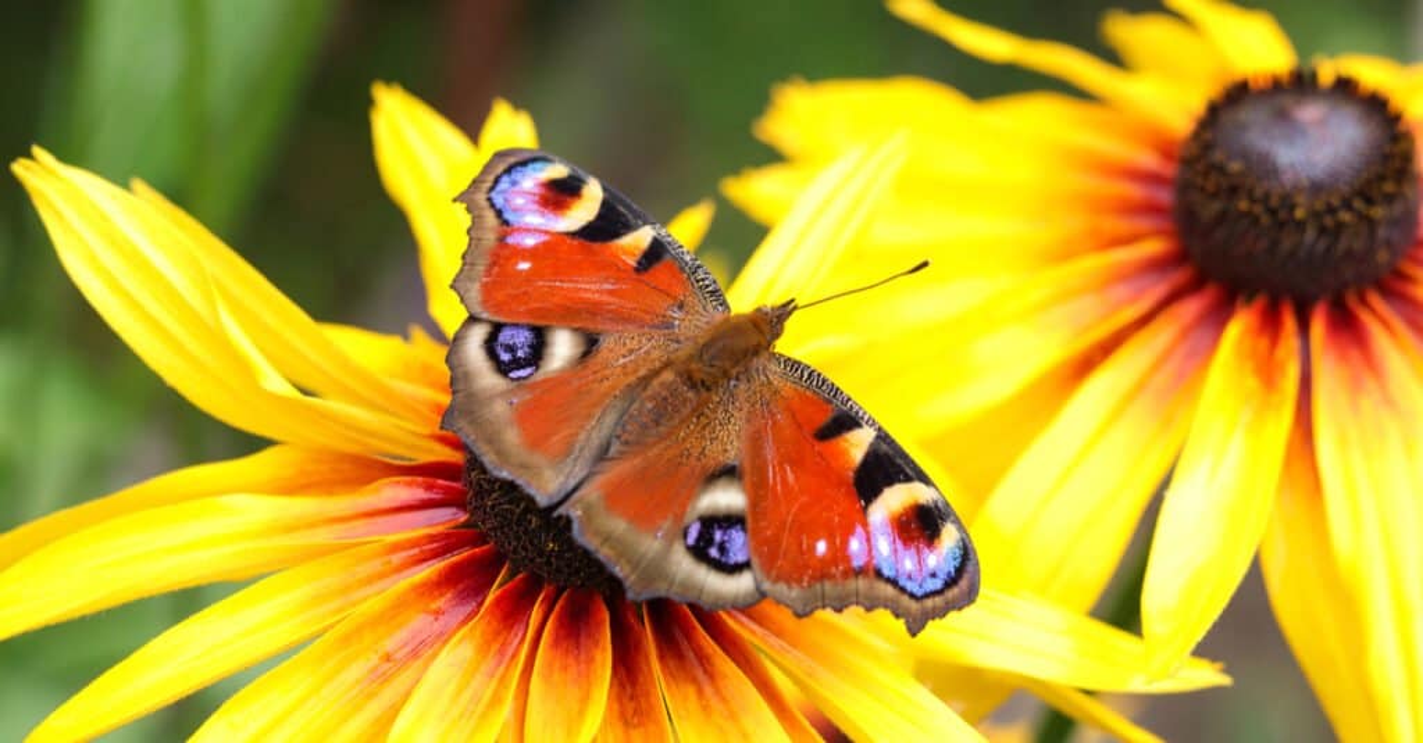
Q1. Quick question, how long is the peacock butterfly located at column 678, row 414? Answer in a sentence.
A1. The length of the peacock butterfly located at column 678, row 414 is about 0.052 meters.

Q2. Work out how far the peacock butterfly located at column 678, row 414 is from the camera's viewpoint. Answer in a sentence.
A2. Relative to the camera, the peacock butterfly located at column 678, row 414 sits at a depth of 0.240 meters.

